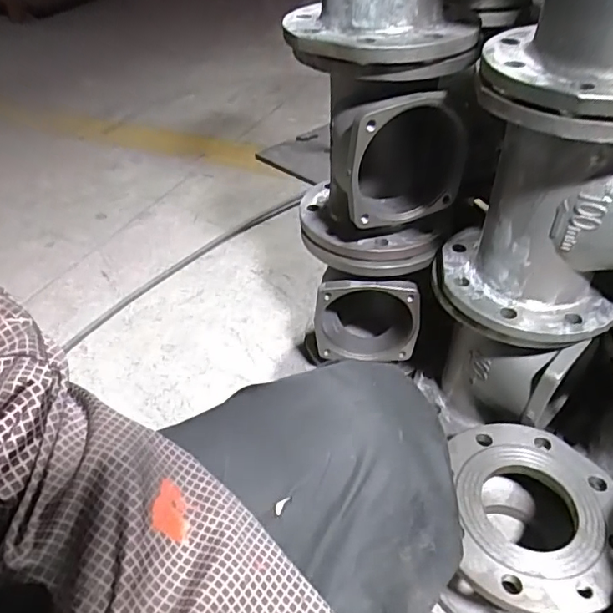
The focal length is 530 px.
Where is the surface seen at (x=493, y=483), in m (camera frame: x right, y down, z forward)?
(0.238, 0.227, 0.675)

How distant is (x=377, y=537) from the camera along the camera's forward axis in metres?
0.239

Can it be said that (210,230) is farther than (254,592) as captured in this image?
Yes

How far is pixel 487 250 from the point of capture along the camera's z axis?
1.982ft

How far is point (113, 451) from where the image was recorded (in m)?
0.211

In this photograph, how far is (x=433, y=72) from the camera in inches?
20.18

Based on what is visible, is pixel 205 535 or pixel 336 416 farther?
pixel 336 416

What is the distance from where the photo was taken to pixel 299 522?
233 mm

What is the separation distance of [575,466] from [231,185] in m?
1.006

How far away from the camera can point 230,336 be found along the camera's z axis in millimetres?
945

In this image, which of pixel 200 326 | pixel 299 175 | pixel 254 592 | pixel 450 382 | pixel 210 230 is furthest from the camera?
pixel 299 175

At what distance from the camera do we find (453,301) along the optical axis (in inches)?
23.96

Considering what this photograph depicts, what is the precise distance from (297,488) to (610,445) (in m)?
0.578

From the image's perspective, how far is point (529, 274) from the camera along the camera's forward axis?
0.565 metres

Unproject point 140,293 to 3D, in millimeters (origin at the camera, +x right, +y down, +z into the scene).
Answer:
(-322, -25, 1026)

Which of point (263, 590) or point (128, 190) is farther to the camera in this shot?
point (128, 190)

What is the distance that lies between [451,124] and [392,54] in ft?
0.481

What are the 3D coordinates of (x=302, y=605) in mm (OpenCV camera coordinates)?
(-2, 120, 212)

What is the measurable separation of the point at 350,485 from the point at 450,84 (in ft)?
1.455

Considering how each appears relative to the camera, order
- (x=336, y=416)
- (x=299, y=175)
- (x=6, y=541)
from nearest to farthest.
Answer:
(x=6, y=541)
(x=336, y=416)
(x=299, y=175)

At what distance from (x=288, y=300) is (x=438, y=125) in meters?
0.485

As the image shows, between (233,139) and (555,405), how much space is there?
1.142m

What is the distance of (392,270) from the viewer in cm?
68.5
